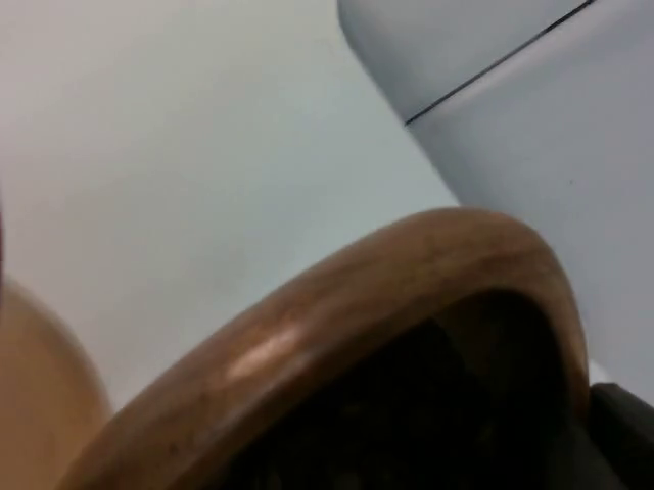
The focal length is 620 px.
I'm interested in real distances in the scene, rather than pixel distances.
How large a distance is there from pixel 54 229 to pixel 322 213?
7.23 inches

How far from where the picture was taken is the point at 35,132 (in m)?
0.355

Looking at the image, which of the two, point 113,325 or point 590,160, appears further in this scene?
point 590,160

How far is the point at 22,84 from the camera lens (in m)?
0.359

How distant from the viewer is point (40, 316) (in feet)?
1.076

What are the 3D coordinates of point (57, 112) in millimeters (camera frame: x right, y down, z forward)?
(-156, -87, 365)

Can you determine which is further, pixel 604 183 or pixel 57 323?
pixel 604 183

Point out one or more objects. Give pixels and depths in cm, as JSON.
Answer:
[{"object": "wall", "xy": [531, 123], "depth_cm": 48.4}]

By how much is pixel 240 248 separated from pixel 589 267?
30.9cm

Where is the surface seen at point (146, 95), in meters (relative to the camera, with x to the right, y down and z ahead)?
(-0.114, -0.107, 0.401)

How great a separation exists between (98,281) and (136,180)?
0.069 m

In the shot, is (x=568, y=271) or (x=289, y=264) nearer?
(x=289, y=264)

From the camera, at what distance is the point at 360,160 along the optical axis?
490mm

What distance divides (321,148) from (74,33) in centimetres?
18.2

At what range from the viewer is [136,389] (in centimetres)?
34.7

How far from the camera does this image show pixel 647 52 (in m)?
0.405

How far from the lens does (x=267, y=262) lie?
0.417 m

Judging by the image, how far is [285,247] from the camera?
0.429 metres
